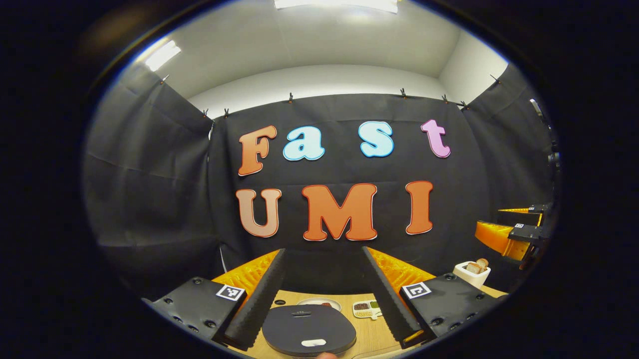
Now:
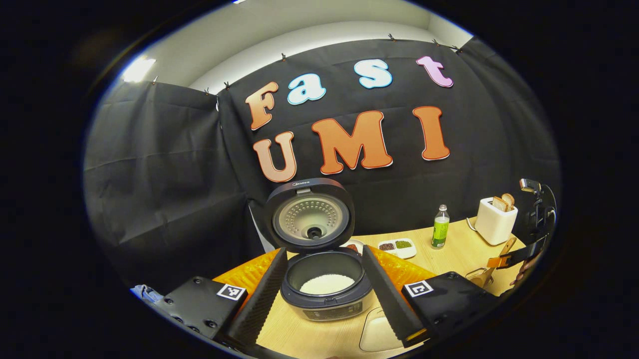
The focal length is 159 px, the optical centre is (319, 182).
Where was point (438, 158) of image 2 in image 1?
[420, 232]
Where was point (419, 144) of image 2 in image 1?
[404, 219]
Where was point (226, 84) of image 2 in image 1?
[226, 111]
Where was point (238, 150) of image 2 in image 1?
[220, 190]
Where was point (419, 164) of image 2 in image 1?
[401, 238]
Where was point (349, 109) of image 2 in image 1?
[344, 178]
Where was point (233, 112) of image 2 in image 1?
[224, 148]
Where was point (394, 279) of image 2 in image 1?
on the gripper
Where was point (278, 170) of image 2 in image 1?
[258, 225]
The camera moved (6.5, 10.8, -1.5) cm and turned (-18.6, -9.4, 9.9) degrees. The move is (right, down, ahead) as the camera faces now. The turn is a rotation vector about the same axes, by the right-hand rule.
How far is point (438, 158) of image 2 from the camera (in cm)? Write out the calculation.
Match in image 1: (420, 232)
Lens distortion: too large to triangulate
Depth ≈ 59.3 cm
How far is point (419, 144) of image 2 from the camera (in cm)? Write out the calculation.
Match in image 1: (404, 219)
Lens distortion: too large to triangulate
Depth ≈ 62.2 cm
